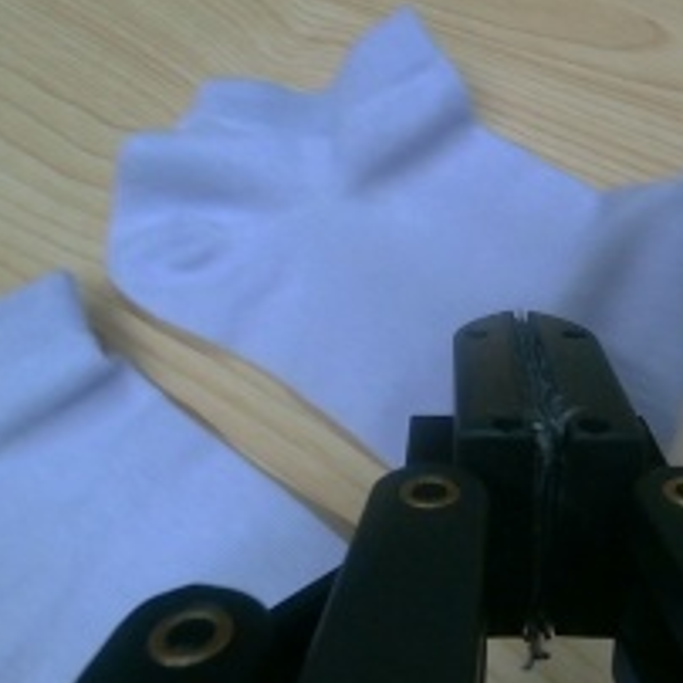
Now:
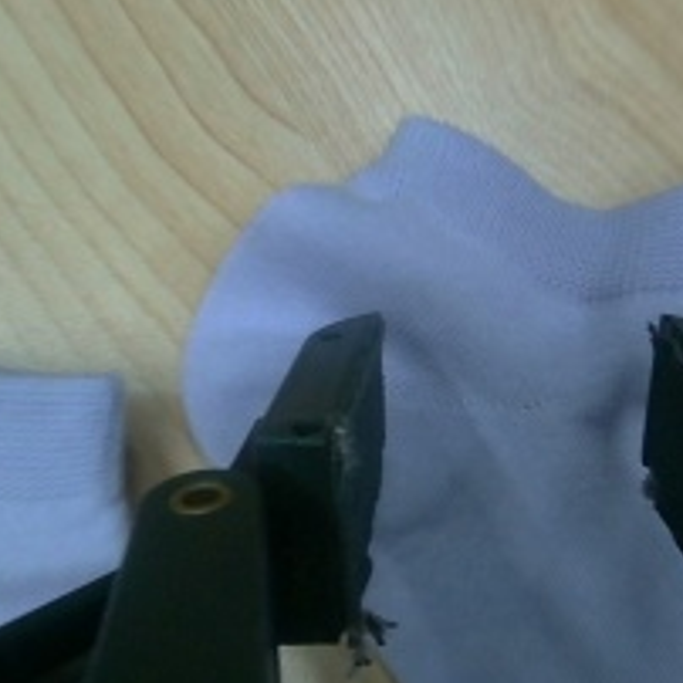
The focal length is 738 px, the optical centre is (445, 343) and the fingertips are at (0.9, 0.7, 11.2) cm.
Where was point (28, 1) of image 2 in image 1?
out of view
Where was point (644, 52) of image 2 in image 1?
[342, 6]
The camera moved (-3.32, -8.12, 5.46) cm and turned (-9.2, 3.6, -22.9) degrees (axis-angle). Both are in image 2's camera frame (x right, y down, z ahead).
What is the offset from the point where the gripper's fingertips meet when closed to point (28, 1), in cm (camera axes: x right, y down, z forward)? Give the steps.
Match in image 1: out of view, so can't triangulate
Depth ~ 13.0 cm
Right of the camera = (x - centre x) * depth / focal length = (28 - 445) * 13.0 / 738 = -7.3 cm
Down from the camera = (y - centre y) * depth / focal length = (1 - 343) * 13.0 / 738 = -6.0 cm
Offset = (right, down, depth) - fingertips = (-7.3, -6.0, 13.0) - (0.9, 0.7, 11.2) = (-8.2, -6.7, 1.8) cm
Between the fingers? no
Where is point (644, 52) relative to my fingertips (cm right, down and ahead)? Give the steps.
Match in image 1: (342, 6)
Lens distortion: small
Without the rotation = (342, 6) rotated by (9.2, -3.6, 22.9) degrees = (462, -175)
Parallax in y = -175 - 52 = -227 px
Pixels from centre = -175 - 343 = -518 px
Depth = (focal length * move down - pixels from centre * move ahead) / parallax = (738 * (-8.12) - (-518) * 5.46) / (-227) = (-5992.56 - (-2828.28)) / (-227) = -3164.28 / (-227) = 13.9 cm
Right of the camera = (x - centre x) * depth / focal length = (644 - 445) * 13.9 / 738 = 3.7 cm
Down from the camera = (y - centre y) * depth / focal length = (52 - 343) * 13.9 / 738 = -5.5 cm
Offset = (right, down, depth) - fingertips = (3.7, -5.5, 13.9) - (0.9, 0.7, 11.2) = (2.8, -6.2, 2.7) cm
Between the fingers? no
